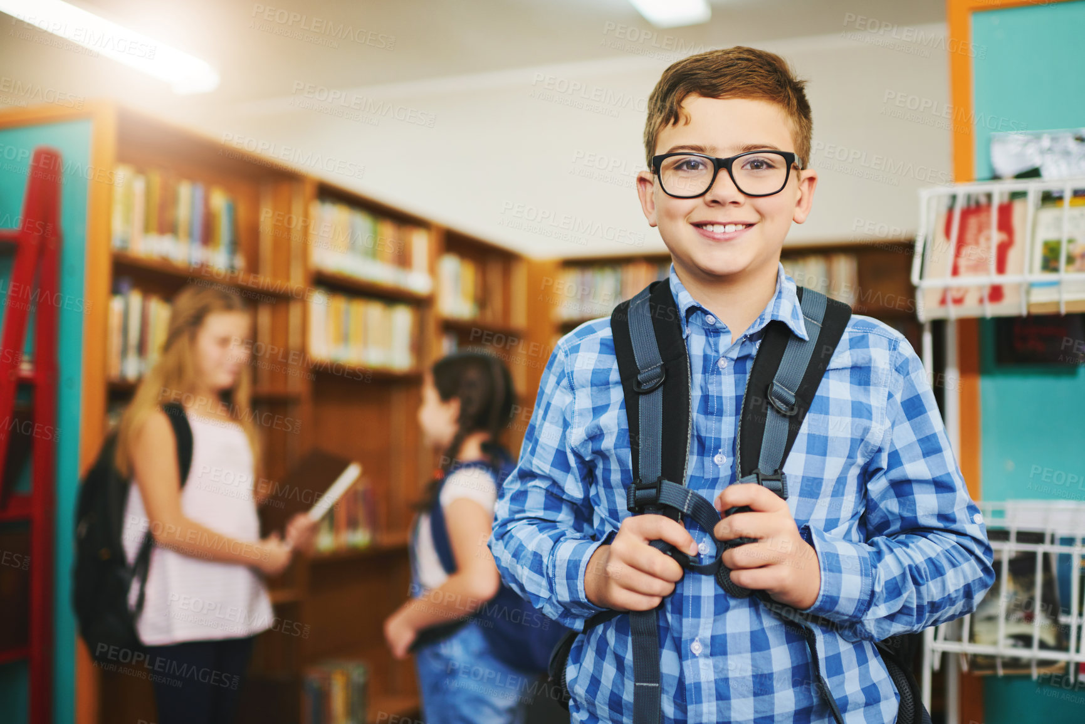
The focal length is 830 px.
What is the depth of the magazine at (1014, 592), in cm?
128.7
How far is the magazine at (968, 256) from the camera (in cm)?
131.4
